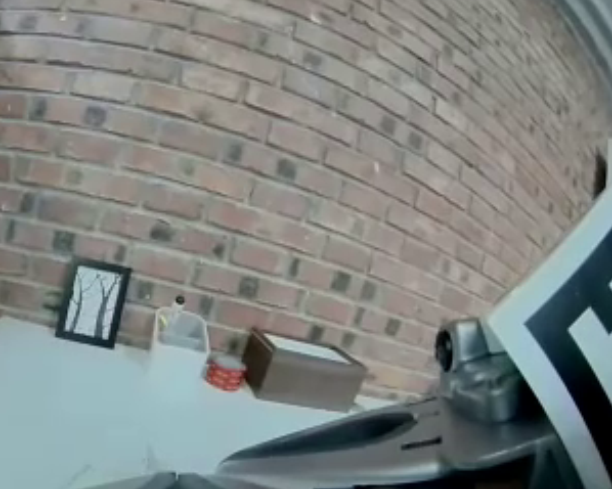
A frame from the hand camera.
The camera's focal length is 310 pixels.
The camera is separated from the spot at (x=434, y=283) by 812 mm.
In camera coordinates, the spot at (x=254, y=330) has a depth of 589 mm.
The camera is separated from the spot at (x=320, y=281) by 665 mm.
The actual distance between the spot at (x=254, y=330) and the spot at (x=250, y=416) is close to 197 mm.
